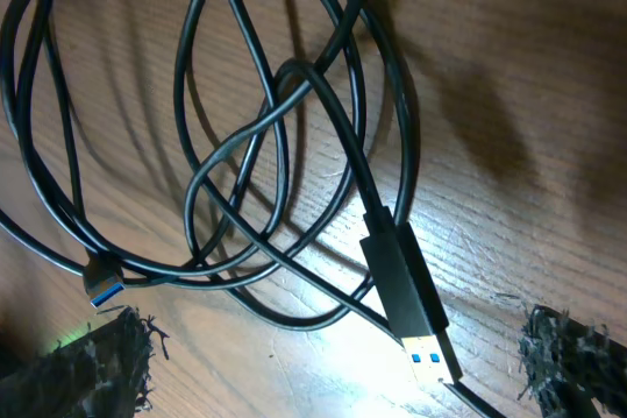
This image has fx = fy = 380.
Toward the small plug at (104, 274): must the black USB plug at (404, 283) shift left or right in the frame?
Answer:
left
Seen from the camera, does the small plug at (104, 274) have to move closer or farther to get over to the black USB plug at (404, 283)?
Answer:
closer
Is the small plug at (104, 274) narrow enough for gripper fingers that max out at 0.03 m?
Answer:
yes
